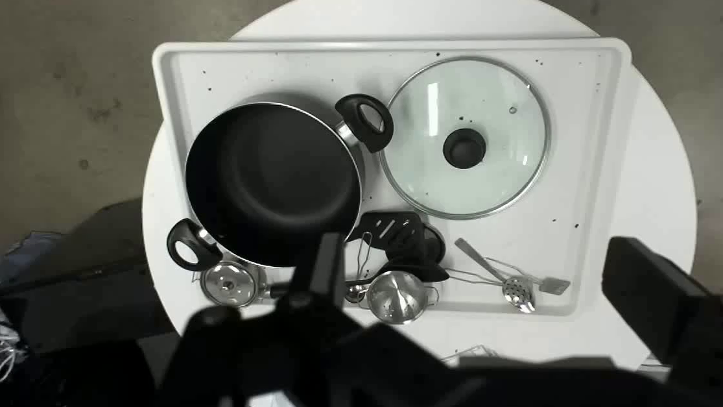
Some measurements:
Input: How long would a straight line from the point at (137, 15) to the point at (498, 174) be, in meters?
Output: The direct distance between the point at (137, 15) and the point at (498, 174) works out to 1.17 m.
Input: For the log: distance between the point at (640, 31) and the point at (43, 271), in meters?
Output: The actual distance between the point at (640, 31) and the point at (43, 271) is close to 1.71 m.
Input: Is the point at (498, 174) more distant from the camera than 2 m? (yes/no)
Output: no
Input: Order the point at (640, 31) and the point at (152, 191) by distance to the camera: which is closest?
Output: Out of the point at (640, 31) and the point at (152, 191), closest to the camera is the point at (152, 191).
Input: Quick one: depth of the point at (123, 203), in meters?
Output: The camera depth at the point at (123, 203) is 1.62 m.
